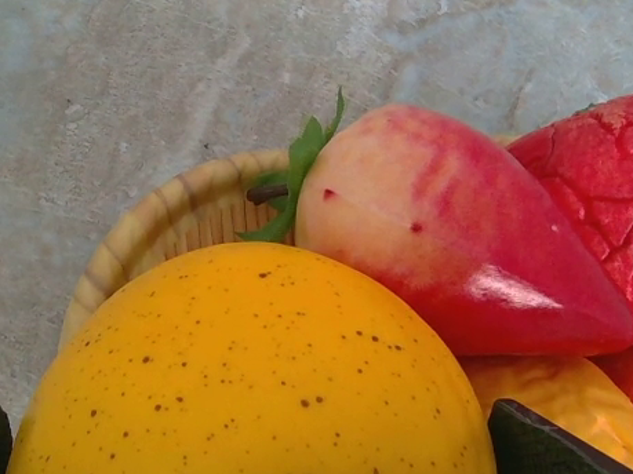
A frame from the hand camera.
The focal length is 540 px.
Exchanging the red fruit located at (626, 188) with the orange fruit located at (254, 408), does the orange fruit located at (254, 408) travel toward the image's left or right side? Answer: right
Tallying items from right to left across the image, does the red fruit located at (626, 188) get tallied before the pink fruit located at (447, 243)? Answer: yes
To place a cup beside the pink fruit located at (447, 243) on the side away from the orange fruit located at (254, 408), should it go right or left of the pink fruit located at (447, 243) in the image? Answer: right
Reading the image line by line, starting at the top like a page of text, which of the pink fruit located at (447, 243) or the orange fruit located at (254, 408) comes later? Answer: the orange fruit
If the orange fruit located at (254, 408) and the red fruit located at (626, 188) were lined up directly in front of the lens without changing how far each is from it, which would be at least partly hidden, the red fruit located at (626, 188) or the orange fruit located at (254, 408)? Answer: the red fruit
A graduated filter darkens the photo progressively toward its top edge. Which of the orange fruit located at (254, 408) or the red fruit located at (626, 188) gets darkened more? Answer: the red fruit
